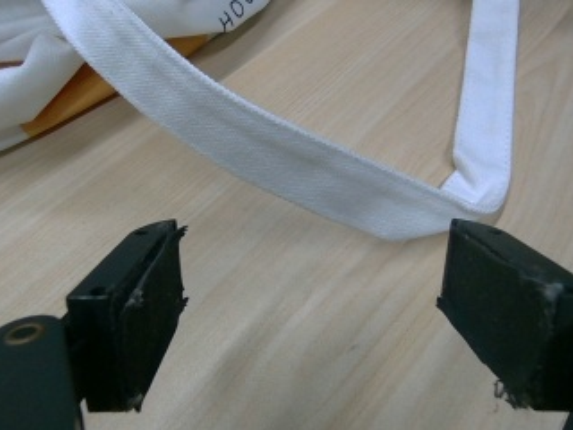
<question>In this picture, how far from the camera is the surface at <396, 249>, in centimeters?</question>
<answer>Around 14.9 cm.</answer>
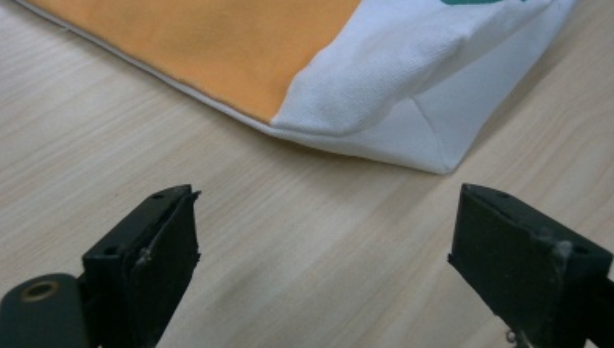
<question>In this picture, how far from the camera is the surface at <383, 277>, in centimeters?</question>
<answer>Around 12.5 cm.</answer>
